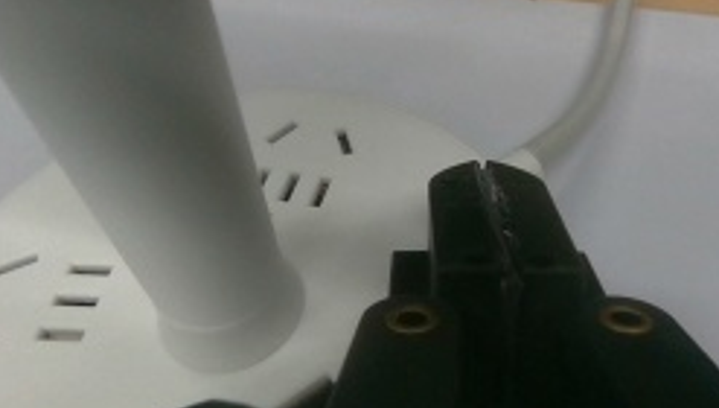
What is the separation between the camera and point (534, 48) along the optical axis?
7.91 inches

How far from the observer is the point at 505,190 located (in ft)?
0.314

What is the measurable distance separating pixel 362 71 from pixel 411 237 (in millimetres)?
107

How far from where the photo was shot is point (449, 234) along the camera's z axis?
0.084 m

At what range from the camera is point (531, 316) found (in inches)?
2.97

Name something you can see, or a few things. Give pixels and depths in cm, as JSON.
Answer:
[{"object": "stem", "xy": [91, 59], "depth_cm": 6.1}]

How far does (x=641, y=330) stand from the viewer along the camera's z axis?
0.221 ft

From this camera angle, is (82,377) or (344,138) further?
(344,138)

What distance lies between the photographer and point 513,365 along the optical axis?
76 millimetres

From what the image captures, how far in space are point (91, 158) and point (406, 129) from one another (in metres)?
0.076

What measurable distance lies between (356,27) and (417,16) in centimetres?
2.2

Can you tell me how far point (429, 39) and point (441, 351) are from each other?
159 mm

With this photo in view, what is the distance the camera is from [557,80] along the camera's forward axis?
0.623 ft

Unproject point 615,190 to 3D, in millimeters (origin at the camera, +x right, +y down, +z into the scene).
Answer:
(67, -3, 160)

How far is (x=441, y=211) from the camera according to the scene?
9.0cm

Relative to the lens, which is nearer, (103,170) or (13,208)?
(103,170)

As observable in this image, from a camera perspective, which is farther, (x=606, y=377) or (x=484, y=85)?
(x=484, y=85)

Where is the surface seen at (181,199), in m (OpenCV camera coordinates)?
(-0.021, -0.001, 0.077)
